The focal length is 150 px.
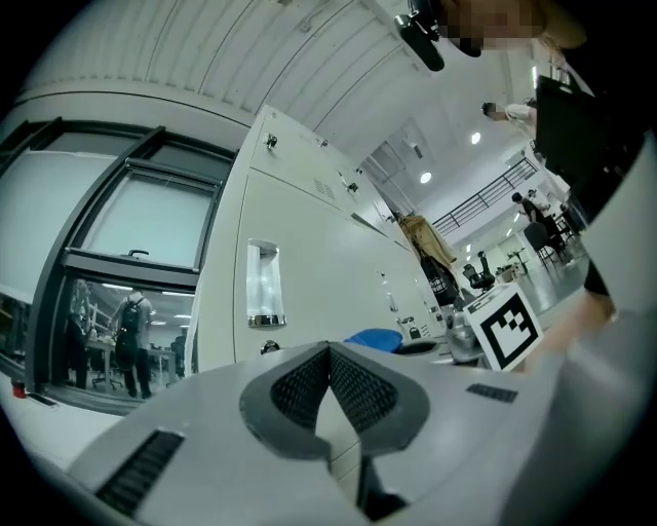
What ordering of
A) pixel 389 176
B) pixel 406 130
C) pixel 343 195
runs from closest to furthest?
pixel 343 195
pixel 406 130
pixel 389 176

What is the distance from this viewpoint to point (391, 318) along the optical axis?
318 millimetres

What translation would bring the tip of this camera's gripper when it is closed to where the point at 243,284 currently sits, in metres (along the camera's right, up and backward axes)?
(-0.098, 0.032, -0.043)

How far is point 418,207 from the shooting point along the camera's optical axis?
19.647 ft

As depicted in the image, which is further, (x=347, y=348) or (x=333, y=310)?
(x=333, y=310)

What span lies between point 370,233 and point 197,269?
880 millimetres

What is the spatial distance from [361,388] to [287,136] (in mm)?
744

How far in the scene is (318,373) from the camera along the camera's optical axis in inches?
3.53

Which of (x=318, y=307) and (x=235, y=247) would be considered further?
(x=318, y=307)

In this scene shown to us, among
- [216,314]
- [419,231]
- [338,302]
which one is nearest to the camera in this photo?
[216,314]

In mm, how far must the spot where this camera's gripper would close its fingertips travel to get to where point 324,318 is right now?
96

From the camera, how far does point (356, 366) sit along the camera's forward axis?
0.255ft

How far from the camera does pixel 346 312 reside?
0.776ft

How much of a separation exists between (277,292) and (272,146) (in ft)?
1.282

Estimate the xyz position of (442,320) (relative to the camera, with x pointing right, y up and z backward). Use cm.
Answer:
(44.3, -21.5, -50.0)

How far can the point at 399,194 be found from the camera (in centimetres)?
553.9

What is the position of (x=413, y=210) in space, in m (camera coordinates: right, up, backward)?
(3.894, 2.489, -6.376)

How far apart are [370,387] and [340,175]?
0.701 metres

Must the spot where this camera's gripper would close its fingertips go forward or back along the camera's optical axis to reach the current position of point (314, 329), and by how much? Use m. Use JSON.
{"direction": "forward", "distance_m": 0.074}

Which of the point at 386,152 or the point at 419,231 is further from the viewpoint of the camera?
the point at 386,152

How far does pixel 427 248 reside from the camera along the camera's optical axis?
161.7cm

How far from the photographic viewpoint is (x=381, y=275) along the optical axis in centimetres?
38.5

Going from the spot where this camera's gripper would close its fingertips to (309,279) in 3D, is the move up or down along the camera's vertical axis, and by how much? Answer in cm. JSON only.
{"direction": "up", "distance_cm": 3.1}

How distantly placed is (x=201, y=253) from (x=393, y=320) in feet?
3.281

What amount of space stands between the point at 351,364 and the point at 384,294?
11.57 inches

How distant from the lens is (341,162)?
2.616ft

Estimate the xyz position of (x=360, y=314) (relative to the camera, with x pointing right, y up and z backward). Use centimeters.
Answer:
(5.6, -8.7, -25.7)
